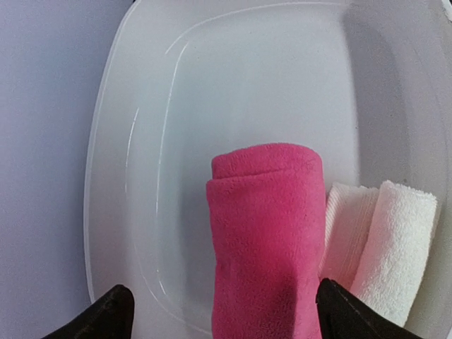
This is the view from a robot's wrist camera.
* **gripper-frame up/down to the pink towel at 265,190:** up 2 centimeters
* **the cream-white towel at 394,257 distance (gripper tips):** 10 centimeters
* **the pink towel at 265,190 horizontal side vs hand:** right
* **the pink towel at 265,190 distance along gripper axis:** 5 centimeters
